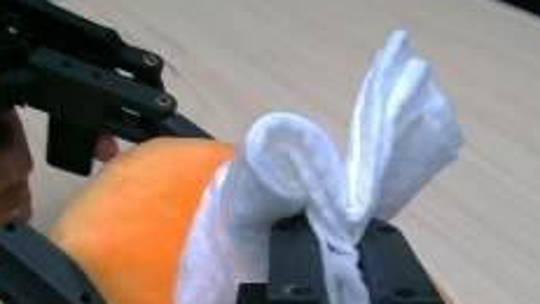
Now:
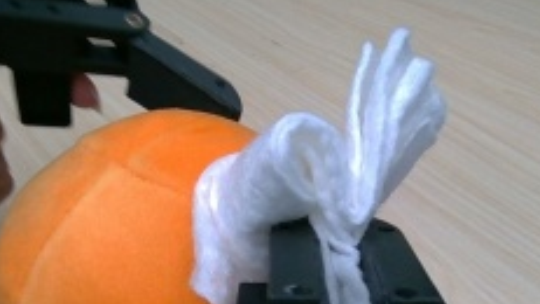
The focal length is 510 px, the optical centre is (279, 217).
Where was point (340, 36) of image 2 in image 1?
[337, 51]
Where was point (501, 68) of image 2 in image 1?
[489, 90]
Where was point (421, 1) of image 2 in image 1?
[416, 20]
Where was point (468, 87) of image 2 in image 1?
[457, 107]
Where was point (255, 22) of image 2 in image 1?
[256, 34]
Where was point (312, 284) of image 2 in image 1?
on the gripper
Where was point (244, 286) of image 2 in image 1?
on the gripper
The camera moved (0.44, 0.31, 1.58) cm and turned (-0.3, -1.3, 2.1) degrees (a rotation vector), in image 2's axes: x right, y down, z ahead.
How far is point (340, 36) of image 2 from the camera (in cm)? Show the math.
Match in image 1: (337, 51)
Lens distortion: small
Without the rotation = (337, 51) rotated by (0.3, 1.3, -2.1) degrees = (343, 45)
Parallax in y = 45 - 36 = 9 px, too small to triangulate
Estimated depth ≈ 42.4 cm
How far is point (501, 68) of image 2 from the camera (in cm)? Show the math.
Match in image 1: (489, 90)
Lens distortion: small
Without the rotation = (489, 90) rotated by (0.3, 1.3, -2.1) degrees = (498, 78)
Parallax in y = 78 - 68 = 10 px
Pixels from centre = 78 - 217 = -139 px
Depth = (focal length × move down - pixels from centre × move ahead) / parallax = (510 × 0.31 - (-139) × 1.58) / 10 = (158.1 - (-219.62)) / 10 = 377.72 / 10 = 37.8 cm
